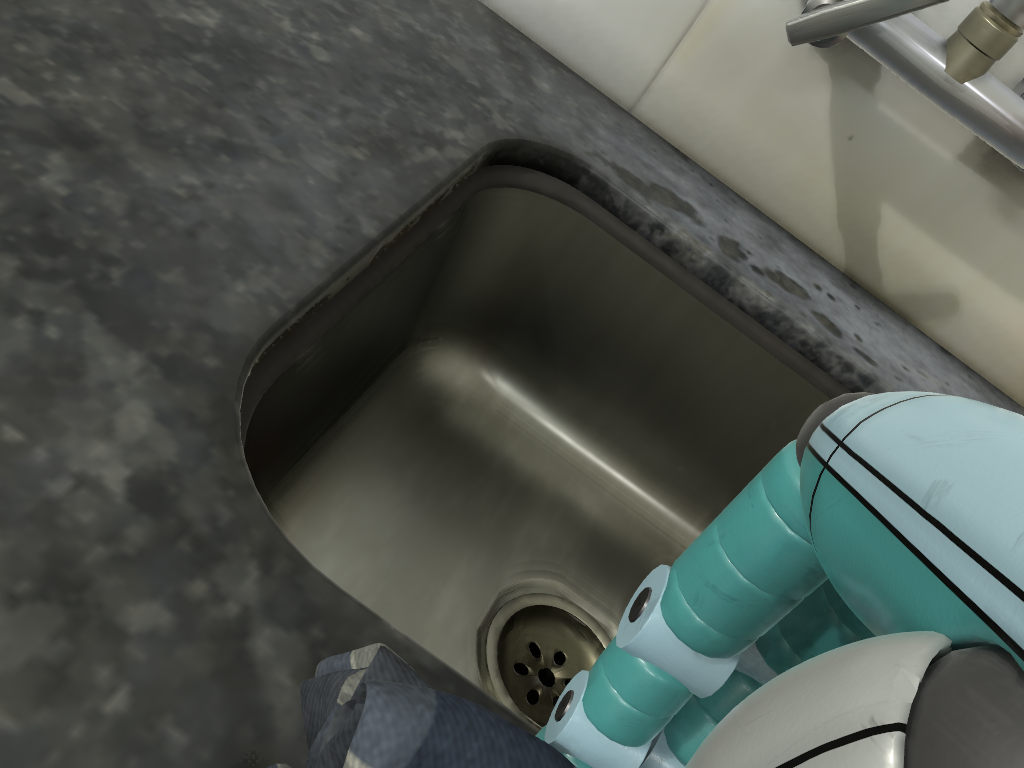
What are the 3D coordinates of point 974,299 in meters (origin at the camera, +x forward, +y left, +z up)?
(0.612, -0.314, 0.057)

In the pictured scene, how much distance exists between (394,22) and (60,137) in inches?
9.97

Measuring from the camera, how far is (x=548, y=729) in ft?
0.624

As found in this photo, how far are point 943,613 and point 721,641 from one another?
0.076 metres

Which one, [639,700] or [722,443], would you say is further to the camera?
[722,443]

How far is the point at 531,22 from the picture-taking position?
2.033 feet

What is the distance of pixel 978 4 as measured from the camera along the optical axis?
0.522 m

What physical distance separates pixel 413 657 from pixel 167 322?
14.3 cm

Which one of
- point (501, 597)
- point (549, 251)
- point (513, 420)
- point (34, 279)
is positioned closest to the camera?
point (34, 279)

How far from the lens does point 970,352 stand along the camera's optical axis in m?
0.632

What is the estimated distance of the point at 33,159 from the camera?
331 mm

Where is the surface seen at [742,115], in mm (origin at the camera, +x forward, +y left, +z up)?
(602, -154, 179)

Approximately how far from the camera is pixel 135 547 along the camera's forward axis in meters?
0.257

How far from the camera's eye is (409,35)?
1.771ft

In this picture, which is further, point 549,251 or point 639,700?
point 549,251

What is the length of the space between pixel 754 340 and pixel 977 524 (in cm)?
48.9

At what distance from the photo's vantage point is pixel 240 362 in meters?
0.318

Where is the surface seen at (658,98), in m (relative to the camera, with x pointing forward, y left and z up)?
(0.616, -0.100, 0.195)

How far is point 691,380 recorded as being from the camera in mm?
595

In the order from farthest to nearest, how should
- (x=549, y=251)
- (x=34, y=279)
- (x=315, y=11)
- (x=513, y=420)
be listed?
(x=513, y=420) > (x=549, y=251) > (x=315, y=11) > (x=34, y=279)

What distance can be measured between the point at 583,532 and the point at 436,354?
0.157 meters

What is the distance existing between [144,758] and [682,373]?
43.5 cm

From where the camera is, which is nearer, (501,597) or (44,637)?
(44,637)
